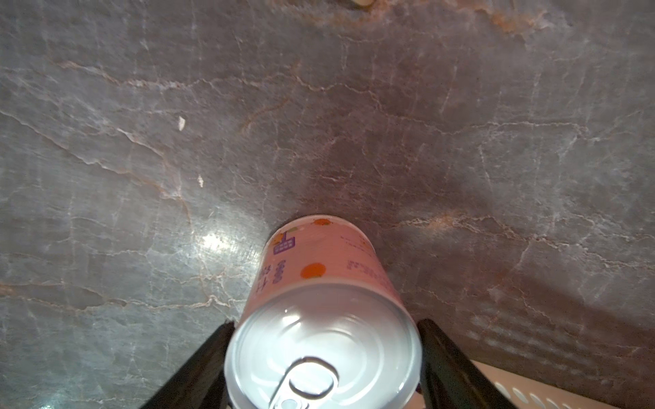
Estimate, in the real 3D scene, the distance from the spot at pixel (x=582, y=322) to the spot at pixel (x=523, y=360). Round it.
5cm
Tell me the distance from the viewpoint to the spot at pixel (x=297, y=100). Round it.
12cm
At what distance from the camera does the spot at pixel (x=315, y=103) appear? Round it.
12cm
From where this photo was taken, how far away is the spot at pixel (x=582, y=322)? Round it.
17cm
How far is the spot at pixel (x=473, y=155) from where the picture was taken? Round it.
13cm
